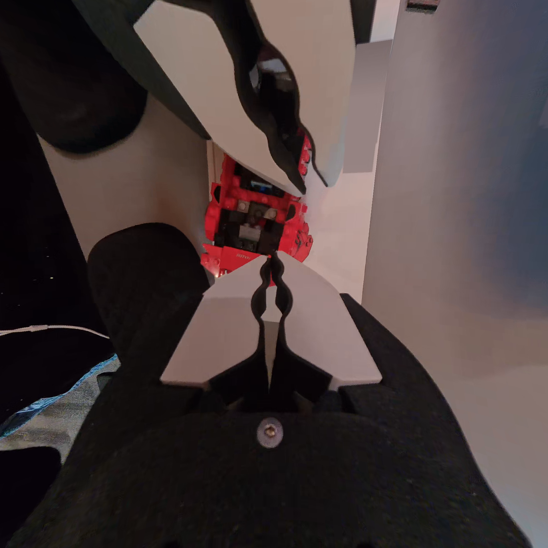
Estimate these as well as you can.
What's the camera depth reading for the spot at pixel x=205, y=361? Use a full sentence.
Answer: The scene depth at the spot at pixel x=205, y=361 is 6.9 centimeters.
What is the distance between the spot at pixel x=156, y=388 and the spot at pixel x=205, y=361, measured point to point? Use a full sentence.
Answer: The direct distance between the spot at pixel x=156, y=388 and the spot at pixel x=205, y=361 works out to 1.4 centimeters.
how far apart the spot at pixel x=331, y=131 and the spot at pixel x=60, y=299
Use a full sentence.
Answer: The actual distance between the spot at pixel x=331, y=131 and the spot at pixel x=60, y=299 is close to 29.9 centimeters.
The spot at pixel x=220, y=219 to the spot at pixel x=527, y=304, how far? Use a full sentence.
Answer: The real-world distance between the spot at pixel x=220, y=219 and the spot at pixel x=527, y=304 is approximately 21.9 centimeters.
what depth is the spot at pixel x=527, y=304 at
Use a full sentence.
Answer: The range from the camera to the spot at pixel x=527, y=304 is 15.4 centimeters.
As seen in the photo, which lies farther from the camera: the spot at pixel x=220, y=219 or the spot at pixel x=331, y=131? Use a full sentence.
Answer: Of the spot at pixel x=220, y=219 and the spot at pixel x=331, y=131, the more remote from the camera is the spot at pixel x=220, y=219.
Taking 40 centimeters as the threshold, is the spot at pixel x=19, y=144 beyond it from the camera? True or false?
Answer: false
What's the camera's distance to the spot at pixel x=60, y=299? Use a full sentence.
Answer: Along the camera's viewing axis, the spot at pixel x=60, y=299 is 24.1 centimeters out.
